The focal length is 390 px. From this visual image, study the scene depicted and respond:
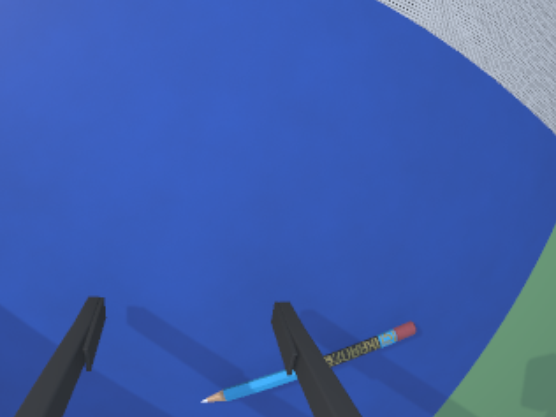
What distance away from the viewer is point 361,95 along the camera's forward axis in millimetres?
177

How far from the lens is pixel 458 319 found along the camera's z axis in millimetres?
238

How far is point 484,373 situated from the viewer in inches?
10.61

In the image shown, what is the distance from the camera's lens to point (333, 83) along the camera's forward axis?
17.2 centimetres

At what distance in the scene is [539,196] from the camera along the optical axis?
0.22 metres

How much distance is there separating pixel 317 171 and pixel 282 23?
2.71 inches

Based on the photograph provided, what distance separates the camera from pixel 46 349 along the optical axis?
0.18 m

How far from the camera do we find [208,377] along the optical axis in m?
0.21

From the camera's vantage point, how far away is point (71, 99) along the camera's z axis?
0.484ft

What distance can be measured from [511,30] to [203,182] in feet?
4.48

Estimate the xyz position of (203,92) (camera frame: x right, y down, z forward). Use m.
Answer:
(-0.030, -0.050, 0.161)

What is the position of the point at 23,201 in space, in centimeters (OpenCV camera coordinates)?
(-11.7, -0.6, 15.5)

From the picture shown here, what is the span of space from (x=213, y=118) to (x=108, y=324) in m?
0.12

